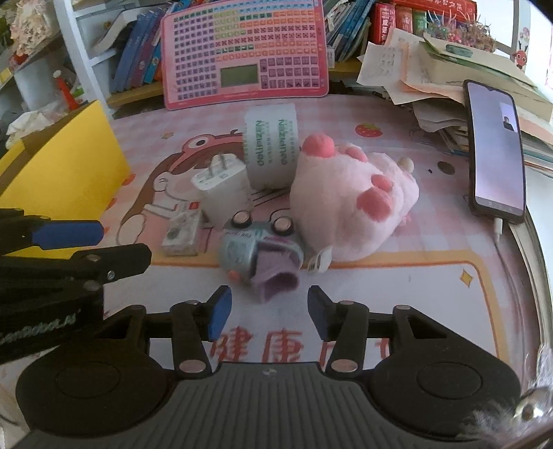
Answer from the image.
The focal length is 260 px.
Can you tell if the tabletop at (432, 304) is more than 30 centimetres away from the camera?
No

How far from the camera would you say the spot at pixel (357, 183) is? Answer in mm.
149 millimetres

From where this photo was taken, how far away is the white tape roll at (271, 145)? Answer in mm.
198 millimetres

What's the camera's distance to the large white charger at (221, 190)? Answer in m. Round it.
0.20 metres

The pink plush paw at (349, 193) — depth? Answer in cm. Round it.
15 centimetres

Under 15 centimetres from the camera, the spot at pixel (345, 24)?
No

